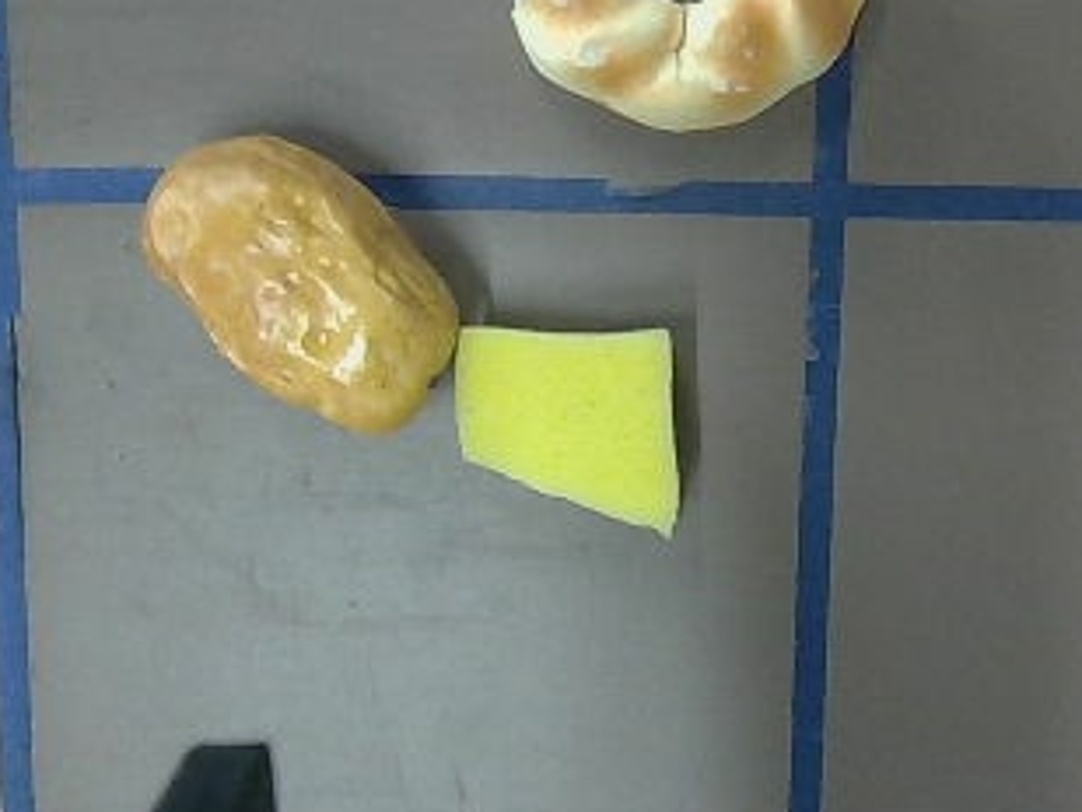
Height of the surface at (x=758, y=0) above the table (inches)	0.8
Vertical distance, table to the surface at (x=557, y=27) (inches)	0.9
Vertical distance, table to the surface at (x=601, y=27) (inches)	0.9
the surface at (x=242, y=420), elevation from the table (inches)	0.0
